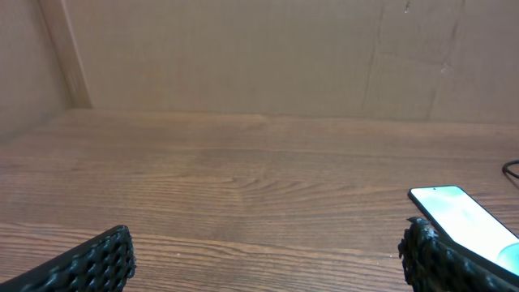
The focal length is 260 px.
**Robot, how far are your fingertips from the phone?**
33.8 centimeters

